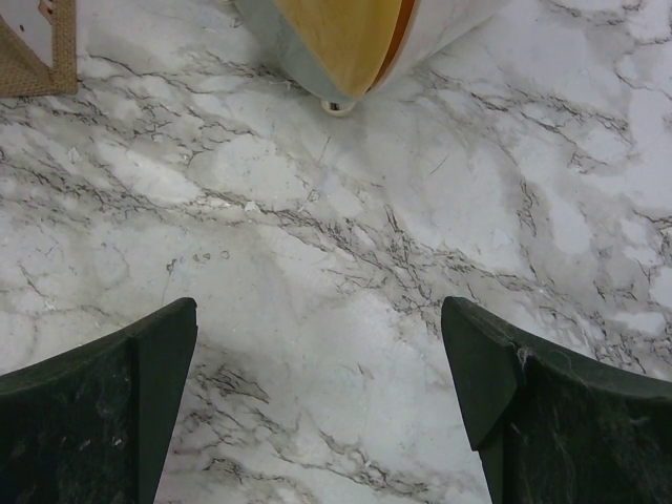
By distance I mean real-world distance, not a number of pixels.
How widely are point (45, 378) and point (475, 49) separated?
33.1 centimetres

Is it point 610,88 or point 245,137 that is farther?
point 610,88

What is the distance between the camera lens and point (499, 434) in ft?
0.329

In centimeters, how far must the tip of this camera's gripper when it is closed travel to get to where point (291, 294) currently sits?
13.4

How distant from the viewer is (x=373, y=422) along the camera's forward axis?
0.913 feet

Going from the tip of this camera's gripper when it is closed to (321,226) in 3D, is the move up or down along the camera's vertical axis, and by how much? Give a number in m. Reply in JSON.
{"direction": "up", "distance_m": 0.037}

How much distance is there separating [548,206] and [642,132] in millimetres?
99

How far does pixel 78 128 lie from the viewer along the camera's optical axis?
0.276 meters

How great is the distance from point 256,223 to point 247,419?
13.0 cm

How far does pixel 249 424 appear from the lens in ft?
0.888

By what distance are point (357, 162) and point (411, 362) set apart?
0.474ft

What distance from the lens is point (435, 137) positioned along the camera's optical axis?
11.78 inches

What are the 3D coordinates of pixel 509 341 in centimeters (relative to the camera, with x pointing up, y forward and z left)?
(-2.1, 9.9, -4.1)

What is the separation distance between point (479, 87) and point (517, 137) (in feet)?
0.152

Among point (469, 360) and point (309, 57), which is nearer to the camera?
point (469, 360)

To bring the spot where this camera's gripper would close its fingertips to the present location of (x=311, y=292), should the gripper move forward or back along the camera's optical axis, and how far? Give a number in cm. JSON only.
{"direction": "forward", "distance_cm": 13.2}

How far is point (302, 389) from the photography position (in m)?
0.276

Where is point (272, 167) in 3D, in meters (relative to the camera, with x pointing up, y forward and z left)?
(0.060, 0.286, 0.045)

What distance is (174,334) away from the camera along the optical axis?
12.7cm

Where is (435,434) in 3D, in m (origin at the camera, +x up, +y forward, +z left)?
(-0.123, 0.281, -0.067)

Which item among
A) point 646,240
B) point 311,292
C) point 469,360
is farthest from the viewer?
point 646,240

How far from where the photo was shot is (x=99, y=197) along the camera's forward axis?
0.898 feet

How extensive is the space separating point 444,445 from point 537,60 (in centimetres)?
29.2

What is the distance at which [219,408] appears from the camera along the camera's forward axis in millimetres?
270

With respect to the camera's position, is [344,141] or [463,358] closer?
[463,358]

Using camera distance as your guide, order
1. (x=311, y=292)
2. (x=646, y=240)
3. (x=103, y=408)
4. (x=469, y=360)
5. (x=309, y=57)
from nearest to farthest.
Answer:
(x=103, y=408), (x=469, y=360), (x=309, y=57), (x=311, y=292), (x=646, y=240)

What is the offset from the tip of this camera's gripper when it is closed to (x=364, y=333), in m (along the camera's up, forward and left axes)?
(-0.036, 0.133, -0.025)
